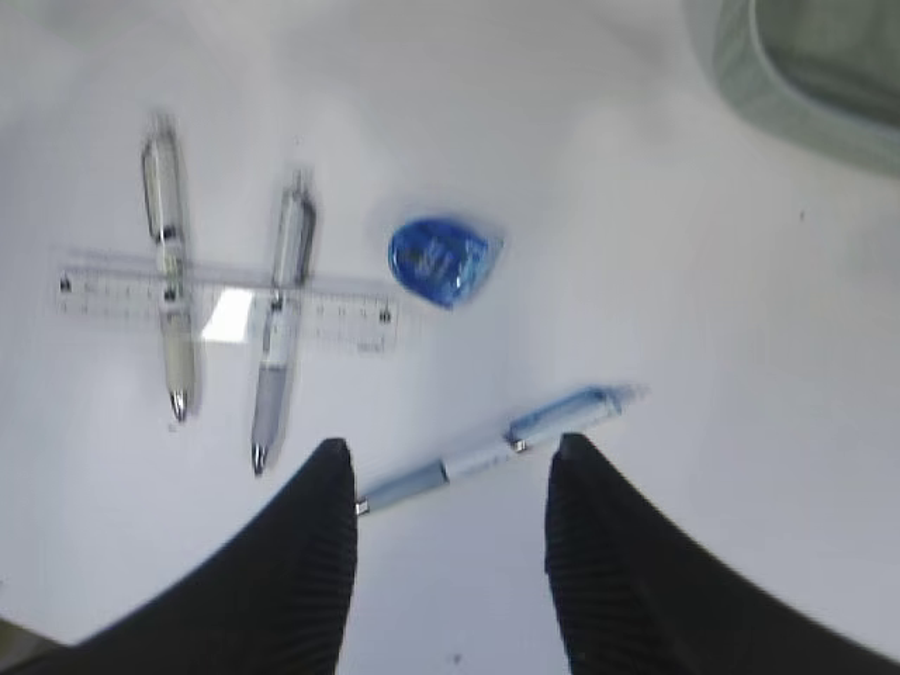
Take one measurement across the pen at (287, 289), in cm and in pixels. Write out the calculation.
True span ~ 14.0 cm
Opposite edges: (262, 472), (303, 175)
Apparent span = sqrt((303 - 262)**2 + (472 - 175)**2) = 300 px
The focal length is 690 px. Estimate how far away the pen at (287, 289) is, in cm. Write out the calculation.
Distance = focal length * true span / apparent span = 690 * 14.0 / 300 = 32.2 cm
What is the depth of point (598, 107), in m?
0.302
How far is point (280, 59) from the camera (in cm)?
31.5
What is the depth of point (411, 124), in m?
0.311
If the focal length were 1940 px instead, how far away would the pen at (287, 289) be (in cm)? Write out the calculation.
Distance = focal length * true span / apparent span = 1940 * 14.0 / 300 = 90.5 cm
